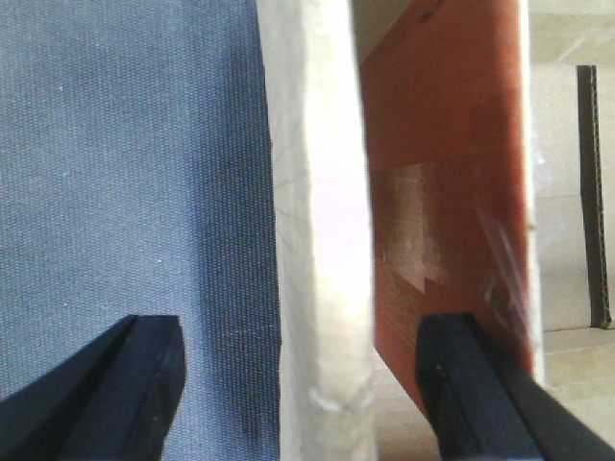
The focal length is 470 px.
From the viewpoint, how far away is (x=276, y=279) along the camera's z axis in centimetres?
25.2

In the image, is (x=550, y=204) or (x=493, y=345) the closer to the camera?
(x=493, y=345)

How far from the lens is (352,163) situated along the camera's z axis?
7.3 centimetres

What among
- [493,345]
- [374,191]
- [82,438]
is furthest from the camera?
[374,191]

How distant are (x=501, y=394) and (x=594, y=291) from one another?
8.94 inches

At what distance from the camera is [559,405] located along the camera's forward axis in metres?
0.079

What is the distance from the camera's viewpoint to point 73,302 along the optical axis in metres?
0.249

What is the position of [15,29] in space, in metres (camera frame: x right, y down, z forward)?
(-0.141, -0.091, 0.241)

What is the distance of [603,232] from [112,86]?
0.275 m

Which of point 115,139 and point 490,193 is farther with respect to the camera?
point 115,139

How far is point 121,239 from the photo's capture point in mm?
248

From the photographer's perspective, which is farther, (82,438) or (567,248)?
(567,248)

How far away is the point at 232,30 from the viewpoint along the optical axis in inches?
9.70

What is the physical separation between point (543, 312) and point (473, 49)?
20.2 centimetres

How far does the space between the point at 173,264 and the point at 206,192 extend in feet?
0.137

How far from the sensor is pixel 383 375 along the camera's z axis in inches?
10.37

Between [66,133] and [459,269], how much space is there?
0.673 ft

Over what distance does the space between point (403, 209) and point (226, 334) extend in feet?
0.407

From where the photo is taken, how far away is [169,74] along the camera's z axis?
9.68 inches

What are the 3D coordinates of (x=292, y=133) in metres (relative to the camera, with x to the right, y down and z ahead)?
(-0.001, -0.014, 0.085)

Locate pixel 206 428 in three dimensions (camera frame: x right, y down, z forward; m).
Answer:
(-0.048, 0.117, 0.255)

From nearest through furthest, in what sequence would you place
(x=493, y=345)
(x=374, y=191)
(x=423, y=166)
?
(x=493, y=345), (x=423, y=166), (x=374, y=191)

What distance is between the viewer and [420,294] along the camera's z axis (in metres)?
0.169
